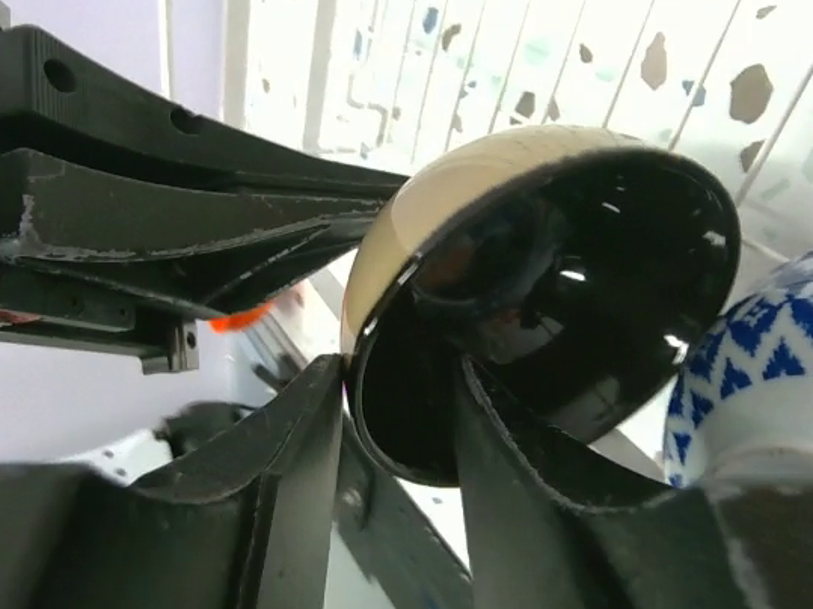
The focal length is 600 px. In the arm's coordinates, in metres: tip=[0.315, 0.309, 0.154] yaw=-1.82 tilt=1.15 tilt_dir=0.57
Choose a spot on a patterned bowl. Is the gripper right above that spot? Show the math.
Patterned bowl: pixel (774, 389)
Going straight down, the gripper lands at: (594, 326)
Offset right in the picture ~ 0.065 m
Offset up in the picture ~ 0.005 m (measured parallel to the ground, though from here the point appears below the landing spot)
Picture right, in the arm's axes = (cos(yaw), sin(yaw)) = (cos(-1.82), sin(-1.82)) = (-0.247, -0.969)
Picture up, in the arm's axes = (-sin(yaw), cos(yaw)) = (0.969, -0.247)
Move = offset right * picture right + offset up * picture up = 0.065 * (-0.247, -0.969) + 0.005 * (0.969, -0.247) = (-0.011, -0.064) m
New position = tip + move = (0.315, 0.309) + (-0.011, -0.064) = (0.304, 0.245) m
Length of the move = sqrt((-0.011)**2 + (-0.064)**2) = 0.065 m
Lined up (within 0.02 m)? 0.065 >= 0.02, so no
